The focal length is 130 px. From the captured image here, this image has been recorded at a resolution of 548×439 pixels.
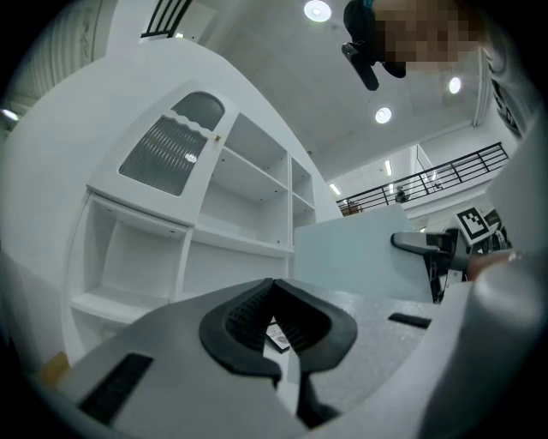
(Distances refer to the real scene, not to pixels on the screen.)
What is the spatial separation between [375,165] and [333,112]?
10.920ft

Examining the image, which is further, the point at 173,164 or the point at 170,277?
the point at 170,277

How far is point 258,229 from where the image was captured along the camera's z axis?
76.5 centimetres

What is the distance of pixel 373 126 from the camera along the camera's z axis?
359.5 centimetres

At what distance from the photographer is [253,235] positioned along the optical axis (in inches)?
29.03

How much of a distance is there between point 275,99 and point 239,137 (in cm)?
422.0

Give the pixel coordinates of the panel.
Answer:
(364, 256)

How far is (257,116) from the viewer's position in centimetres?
114.2

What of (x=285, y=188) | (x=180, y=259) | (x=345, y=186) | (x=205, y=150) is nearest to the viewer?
(x=180, y=259)

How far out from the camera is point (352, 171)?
17.690ft

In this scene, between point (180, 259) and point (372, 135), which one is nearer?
point (180, 259)

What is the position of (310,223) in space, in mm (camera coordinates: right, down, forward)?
(249, 32, 853)

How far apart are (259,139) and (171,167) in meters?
0.573

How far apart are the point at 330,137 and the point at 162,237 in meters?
5.850

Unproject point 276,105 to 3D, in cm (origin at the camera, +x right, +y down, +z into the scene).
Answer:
(11.6, -370.8, 345.9)

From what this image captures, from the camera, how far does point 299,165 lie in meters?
0.885

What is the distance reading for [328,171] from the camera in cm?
583.1

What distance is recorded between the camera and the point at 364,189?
581.7 cm
